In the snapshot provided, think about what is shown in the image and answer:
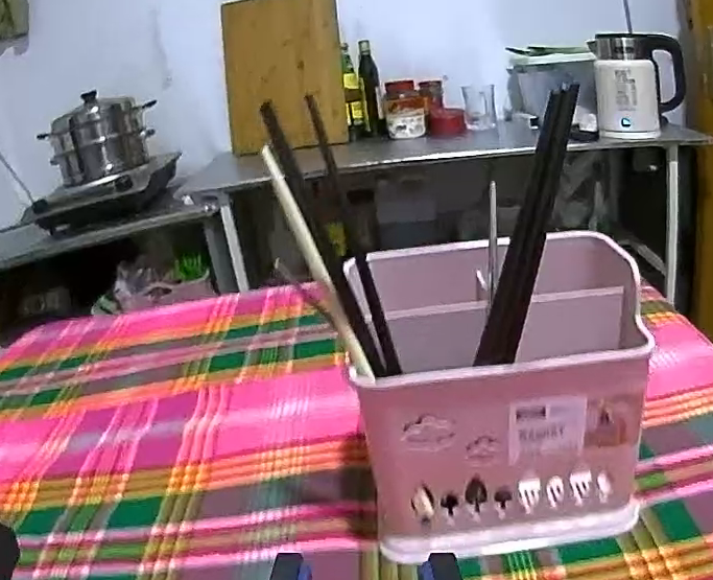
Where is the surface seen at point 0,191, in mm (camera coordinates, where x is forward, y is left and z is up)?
(1655, 1021, 327)

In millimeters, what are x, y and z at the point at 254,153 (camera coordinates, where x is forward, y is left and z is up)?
(1719, 275, 379)

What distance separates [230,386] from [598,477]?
1.070 feet

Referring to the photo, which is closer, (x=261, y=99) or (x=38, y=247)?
(x=38, y=247)

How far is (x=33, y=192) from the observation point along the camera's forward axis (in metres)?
1.762

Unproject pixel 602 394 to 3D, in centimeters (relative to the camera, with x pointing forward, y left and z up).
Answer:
(28.6, -11.7, -4.6)

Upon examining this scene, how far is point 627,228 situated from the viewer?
5.539ft

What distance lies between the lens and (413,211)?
170.8 cm

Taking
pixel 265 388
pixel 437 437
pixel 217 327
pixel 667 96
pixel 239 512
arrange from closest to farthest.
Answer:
pixel 437 437 → pixel 239 512 → pixel 265 388 → pixel 217 327 → pixel 667 96

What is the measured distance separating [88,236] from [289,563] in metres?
1.367

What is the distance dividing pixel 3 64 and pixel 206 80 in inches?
25.33

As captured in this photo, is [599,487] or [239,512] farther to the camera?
[239,512]

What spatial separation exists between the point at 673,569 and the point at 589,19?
1.702 m

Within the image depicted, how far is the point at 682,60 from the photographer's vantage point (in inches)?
48.75

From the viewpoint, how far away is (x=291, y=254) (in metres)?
1.706

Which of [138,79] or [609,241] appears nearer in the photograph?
[609,241]

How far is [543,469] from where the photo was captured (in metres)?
0.303

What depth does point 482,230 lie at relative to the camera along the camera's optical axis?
5.591 feet

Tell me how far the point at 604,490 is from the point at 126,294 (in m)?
1.315

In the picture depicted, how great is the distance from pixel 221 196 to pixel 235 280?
19.4 cm

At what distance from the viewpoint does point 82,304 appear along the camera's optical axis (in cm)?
154.4

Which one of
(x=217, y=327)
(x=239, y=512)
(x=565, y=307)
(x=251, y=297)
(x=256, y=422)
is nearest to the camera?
(x=565, y=307)

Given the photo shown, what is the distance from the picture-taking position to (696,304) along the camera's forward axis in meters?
1.536
